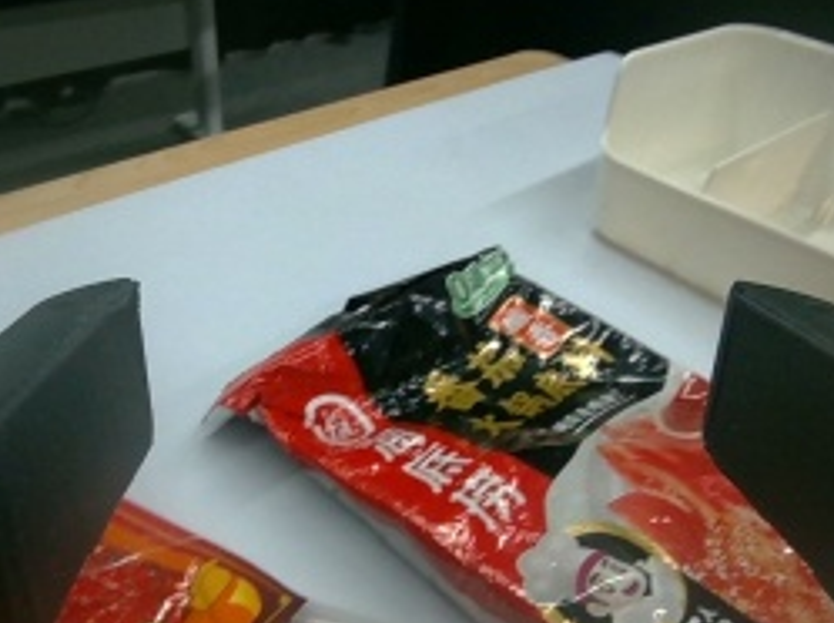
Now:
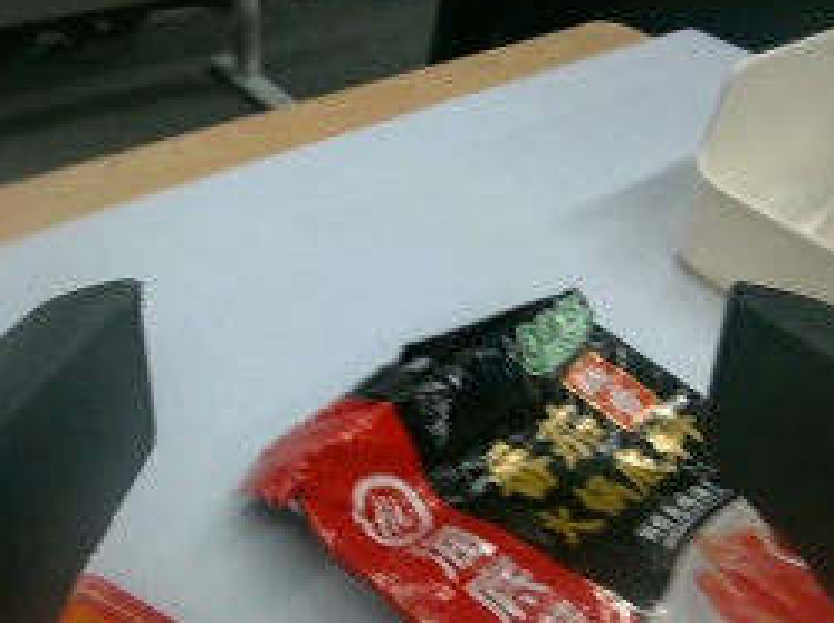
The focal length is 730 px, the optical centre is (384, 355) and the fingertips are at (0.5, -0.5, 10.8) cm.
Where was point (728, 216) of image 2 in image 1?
[630, 184]
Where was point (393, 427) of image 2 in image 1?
[339, 357]
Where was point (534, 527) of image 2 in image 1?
[463, 427]
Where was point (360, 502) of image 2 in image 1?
[312, 414]
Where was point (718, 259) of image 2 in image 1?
[628, 226]
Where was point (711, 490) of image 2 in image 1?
[617, 397]
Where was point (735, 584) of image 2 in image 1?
[629, 450]
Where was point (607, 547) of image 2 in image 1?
[524, 434]
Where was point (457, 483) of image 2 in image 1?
[396, 402]
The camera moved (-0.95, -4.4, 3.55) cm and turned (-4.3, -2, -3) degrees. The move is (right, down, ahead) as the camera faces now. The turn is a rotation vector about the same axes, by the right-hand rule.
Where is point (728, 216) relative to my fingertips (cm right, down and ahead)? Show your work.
Same point in image 1: (630, 184)
Lens distortion: small
Without the rotation = (630, 184) rotated by (4.3, 2, 3) degrees = (674, 137)
Parallax in y = 137 - 216 = -79 px
Pixels from centre = 137 - 355 = -218 px
Depth = (focal length × move down - pixels from centre × move ahead) / parallax = (730 × (-4.4) - (-218) × 3.55) / (-79) = (-3212 - (-773.9)) / (-79) = -2438.1 / (-79) = 30.9 cm
Right of the camera ≈ 14.7 cm
Down from the camera ≈ -6.0 cm
Offset = (right, down, depth) - fingertips = (14.7, -6.0, 30.9) - (0.5, -0.5, 10.8) = (14.2, -5.5, 20.1) cm
Would closing now pinch that exact spot? no
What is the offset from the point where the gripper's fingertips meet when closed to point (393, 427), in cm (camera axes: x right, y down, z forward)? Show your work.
Same point in image 1: (339, 357)
Lens distortion: small
Without the rotation = (339, 357) rotated by (4.3, 2, 3) degrees = (366, 300)
Parallax in y = 300 - 427 = -127 px
Pixels from centre = 300 - 355 = -55 px
Depth = (focal length × move down - pixels from centre × move ahead) / parallax = (730 × (-4.4) - (-55) × 3.55) / (-127) = (-3212 - (-195.25)) / (-127) = -3016.75 / (-127) = 23.8 cm
Right of the camera = (x - centre x) × depth / focal length = (393 - 384) × 23.8 / 730 = 0.3 cm
Down from the camera = (y - centre y) × depth / focal length = (427 - 355) × 23.8 / 730 = 2.3 cm
Offset = (right, down, depth) - fingertips = (0.3, 2.3, 23.8) - (0.5, -0.5, 10.8) = (-0.2, 2.8, 13.0) cm
Would closing now pinch that exact spot? no
